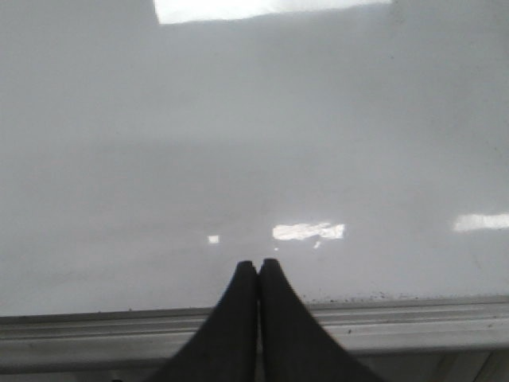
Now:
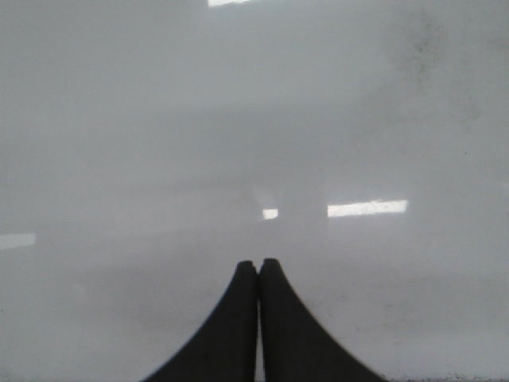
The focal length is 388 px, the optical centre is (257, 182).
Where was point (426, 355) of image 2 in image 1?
[351, 280]
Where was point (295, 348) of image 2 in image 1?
on the gripper
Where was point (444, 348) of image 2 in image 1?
[369, 273]
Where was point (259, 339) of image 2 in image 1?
on the gripper
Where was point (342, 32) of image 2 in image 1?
out of view
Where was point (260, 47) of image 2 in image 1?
out of view
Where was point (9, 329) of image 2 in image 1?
out of view
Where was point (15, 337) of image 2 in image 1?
out of view
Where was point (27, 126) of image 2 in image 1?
out of view
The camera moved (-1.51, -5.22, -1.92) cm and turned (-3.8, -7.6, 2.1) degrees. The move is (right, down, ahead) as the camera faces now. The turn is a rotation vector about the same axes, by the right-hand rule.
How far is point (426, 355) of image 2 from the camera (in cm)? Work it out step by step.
In image 1: (351, 280)
Lens distortion: small
Without the rotation = (351, 280) rotated by (3.8, 7.6, -2.1) degrees = (409, 252)
Parallax in y = 252 - 355 = -103 px
Pixels from centre = 252 - 182 = 70 px
Depth = (focal length * move down - pixels from centre * move ahead) / parallax = (388 * (-5.22) - 70 * (-1.92)) / (-103) = (-2025.36 - (-134.4)) / (-103) = -1890.96 / (-103) = 18.4 cm
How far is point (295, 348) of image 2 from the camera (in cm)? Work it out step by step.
In image 1: it moves with the camera, so can't triangulate
Estimated depth ~ 7.0 cm
